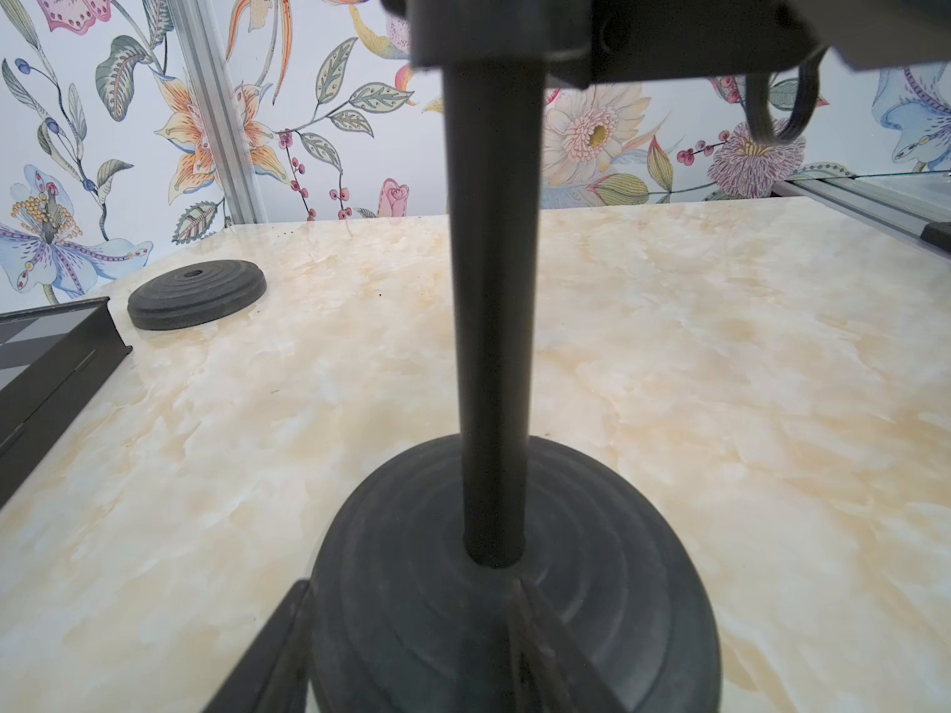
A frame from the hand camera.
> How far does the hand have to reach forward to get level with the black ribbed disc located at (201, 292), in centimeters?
26.3 centimeters
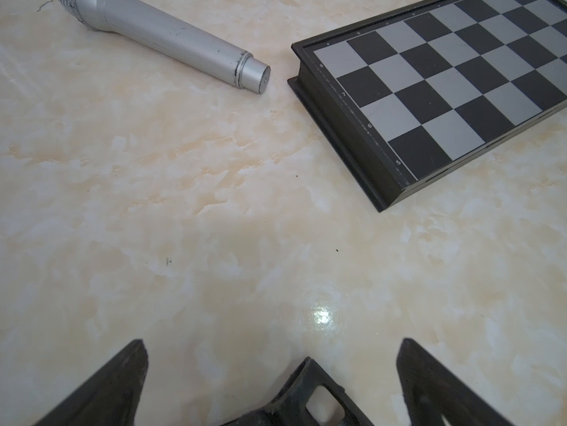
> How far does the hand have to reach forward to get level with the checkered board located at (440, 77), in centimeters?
18.0 centimeters
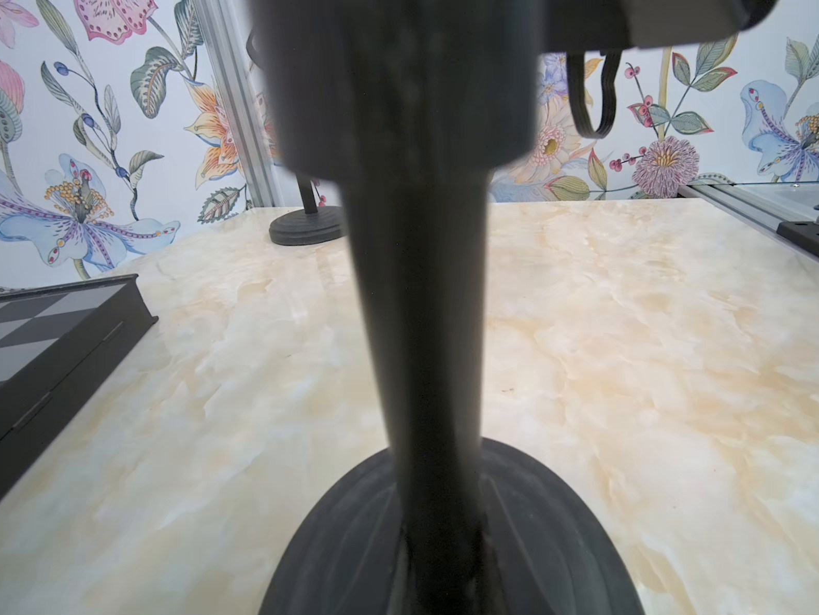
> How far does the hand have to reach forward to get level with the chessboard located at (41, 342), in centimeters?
10.3 centimeters
